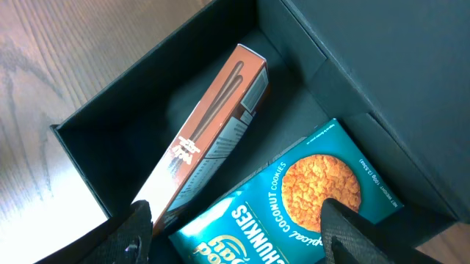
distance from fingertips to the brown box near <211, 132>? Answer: 7.8 cm.
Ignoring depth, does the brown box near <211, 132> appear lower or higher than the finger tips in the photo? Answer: Higher.
